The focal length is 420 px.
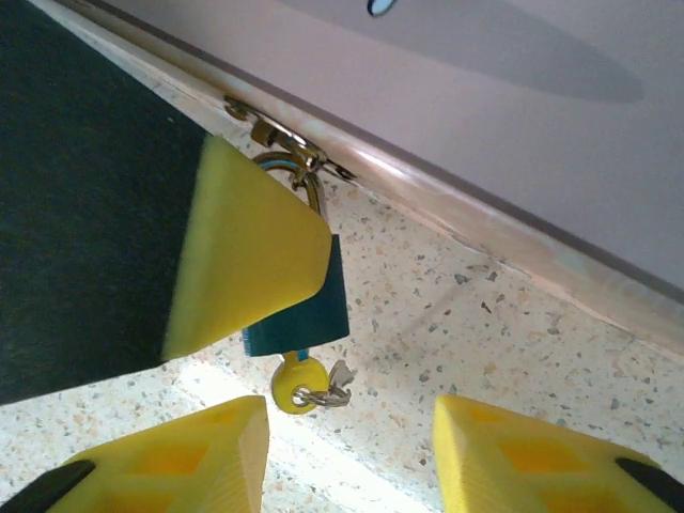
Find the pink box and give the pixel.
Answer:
[513, 128]

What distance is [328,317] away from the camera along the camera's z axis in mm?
97

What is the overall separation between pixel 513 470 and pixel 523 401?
0.076 meters

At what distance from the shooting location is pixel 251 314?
72 mm

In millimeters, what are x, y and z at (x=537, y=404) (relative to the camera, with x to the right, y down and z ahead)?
(59, 44, 128)

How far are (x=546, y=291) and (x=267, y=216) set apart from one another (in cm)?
9.7

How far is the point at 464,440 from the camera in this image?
70 mm

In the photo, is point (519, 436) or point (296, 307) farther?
point (296, 307)

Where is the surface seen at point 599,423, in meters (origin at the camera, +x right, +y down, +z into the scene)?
(0.076, 0.048, 0.123)

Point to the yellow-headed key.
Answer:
(297, 385)

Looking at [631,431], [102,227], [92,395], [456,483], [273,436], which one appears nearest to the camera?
[102,227]

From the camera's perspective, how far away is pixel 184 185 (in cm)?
5.9

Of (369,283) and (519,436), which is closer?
(519,436)

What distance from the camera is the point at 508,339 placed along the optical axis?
0.431 feet

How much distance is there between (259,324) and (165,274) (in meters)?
0.036

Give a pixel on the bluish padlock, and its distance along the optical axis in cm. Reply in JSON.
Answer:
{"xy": [317, 321], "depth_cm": 9.6}

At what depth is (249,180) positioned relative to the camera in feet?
0.213

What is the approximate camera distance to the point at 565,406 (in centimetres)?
12.5

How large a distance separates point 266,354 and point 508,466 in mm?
54

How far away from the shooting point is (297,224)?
0.079m
